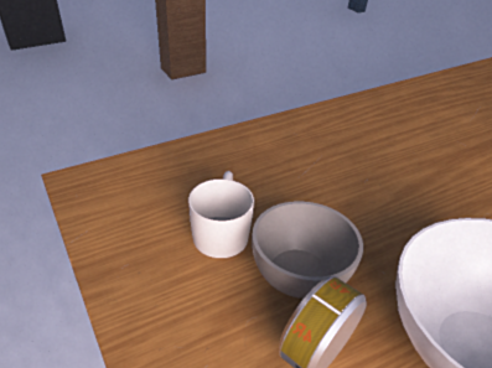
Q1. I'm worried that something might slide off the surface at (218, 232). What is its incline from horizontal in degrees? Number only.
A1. 88

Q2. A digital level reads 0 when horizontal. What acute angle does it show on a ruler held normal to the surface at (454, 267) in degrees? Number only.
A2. 39

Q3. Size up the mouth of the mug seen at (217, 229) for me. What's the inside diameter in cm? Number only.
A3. 6.8

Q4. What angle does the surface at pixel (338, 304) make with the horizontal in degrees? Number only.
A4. 2

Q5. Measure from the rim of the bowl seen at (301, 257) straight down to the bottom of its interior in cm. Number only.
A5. 5.3

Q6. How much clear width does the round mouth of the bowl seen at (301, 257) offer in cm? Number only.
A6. 10.1

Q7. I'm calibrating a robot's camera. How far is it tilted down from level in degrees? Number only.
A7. 38

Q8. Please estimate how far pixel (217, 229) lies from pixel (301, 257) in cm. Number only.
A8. 10.3

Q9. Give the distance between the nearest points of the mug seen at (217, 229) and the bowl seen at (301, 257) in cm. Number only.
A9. 1.2

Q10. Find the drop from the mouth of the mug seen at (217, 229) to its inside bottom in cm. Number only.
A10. 5.5

